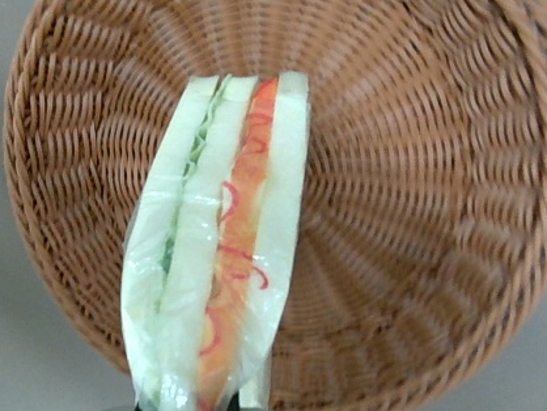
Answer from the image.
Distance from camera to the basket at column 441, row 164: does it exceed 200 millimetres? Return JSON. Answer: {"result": true}
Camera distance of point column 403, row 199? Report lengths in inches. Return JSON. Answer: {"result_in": 11.3}
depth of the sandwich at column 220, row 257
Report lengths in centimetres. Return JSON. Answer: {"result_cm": 16.0}
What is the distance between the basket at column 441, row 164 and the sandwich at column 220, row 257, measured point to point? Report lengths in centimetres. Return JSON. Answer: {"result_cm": 16.5}
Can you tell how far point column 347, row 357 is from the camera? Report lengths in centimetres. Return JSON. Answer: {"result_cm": 29.9}
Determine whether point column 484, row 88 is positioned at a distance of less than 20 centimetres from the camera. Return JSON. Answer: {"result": false}
